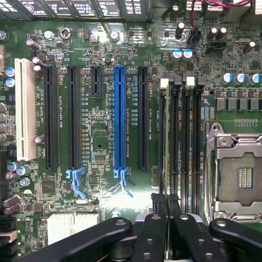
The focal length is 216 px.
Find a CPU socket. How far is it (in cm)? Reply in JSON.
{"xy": [247, 174], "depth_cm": 19.9}
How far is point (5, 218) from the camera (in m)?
0.194
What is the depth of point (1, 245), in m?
0.183
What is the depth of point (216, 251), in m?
0.075
